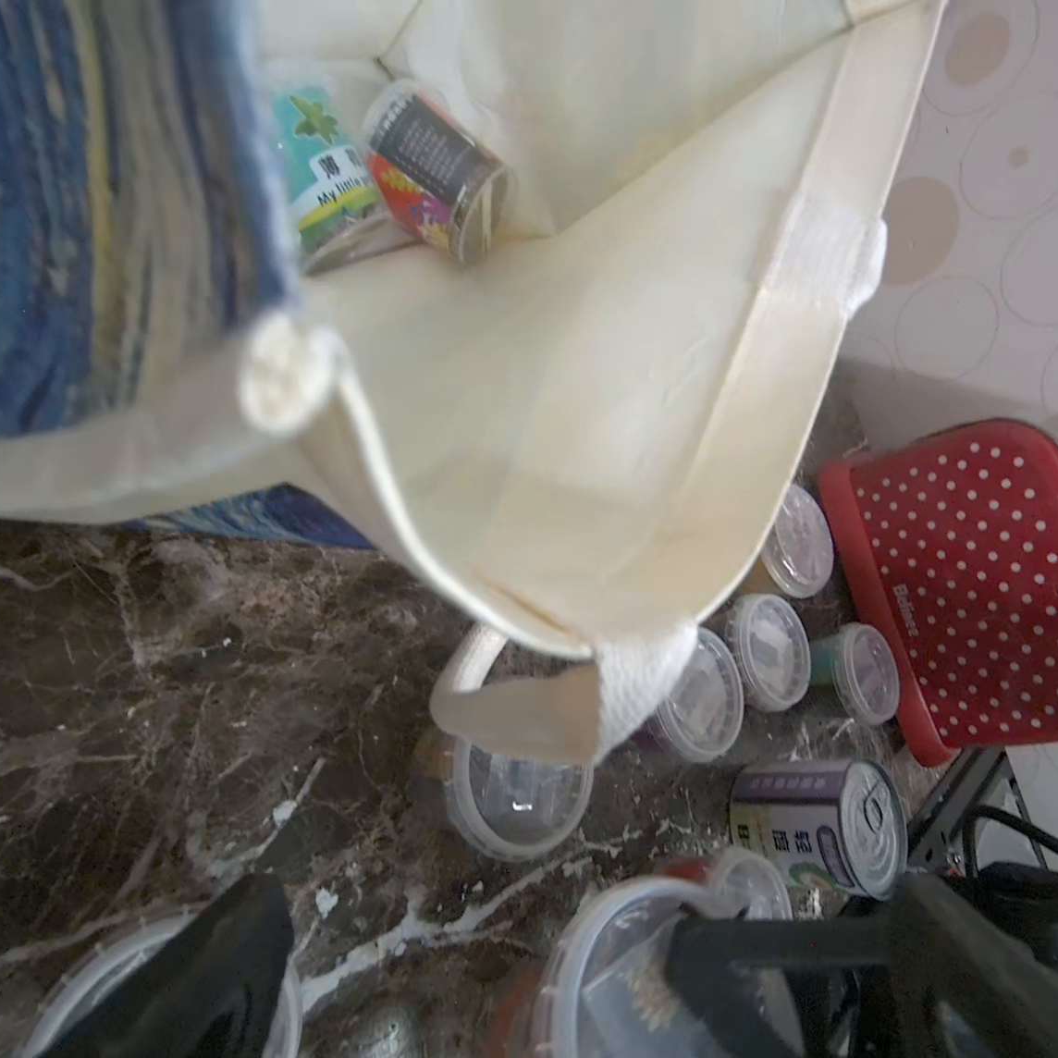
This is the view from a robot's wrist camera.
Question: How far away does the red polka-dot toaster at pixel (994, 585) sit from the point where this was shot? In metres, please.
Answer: 0.494 metres.

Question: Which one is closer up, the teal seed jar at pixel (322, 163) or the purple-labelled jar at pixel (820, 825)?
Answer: The teal seed jar.

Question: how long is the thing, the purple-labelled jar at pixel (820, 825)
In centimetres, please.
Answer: 11.1 centimetres.

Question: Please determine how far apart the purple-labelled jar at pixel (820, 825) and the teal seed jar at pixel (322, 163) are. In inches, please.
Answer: 16.4 inches.

